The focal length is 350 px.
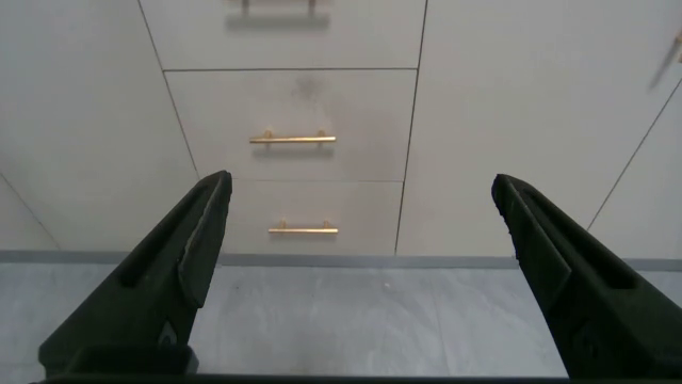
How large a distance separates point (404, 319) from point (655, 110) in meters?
0.638

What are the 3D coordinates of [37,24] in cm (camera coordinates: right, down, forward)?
(-46.5, -26.0, 52.9)

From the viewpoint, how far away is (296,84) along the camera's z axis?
1.949 ft

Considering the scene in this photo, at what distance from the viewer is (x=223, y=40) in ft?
1.781

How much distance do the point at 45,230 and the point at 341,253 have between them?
0.771 meters

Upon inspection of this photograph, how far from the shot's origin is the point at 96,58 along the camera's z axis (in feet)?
1.848

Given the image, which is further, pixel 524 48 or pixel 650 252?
pixel 650 252

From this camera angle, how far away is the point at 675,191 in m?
0.744

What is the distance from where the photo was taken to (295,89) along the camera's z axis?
60.0cm

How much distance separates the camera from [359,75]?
58.2 centimetres

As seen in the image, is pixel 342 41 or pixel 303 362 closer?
pixel 342 41

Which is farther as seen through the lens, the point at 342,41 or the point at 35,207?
the point at 35,207

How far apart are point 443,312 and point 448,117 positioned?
45.2 centimetres

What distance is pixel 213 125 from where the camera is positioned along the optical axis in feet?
2.133

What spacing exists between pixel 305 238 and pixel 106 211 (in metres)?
0.486

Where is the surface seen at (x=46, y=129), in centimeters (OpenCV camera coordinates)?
(-56.8, -12.2, 66.4)

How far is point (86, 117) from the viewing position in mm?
644
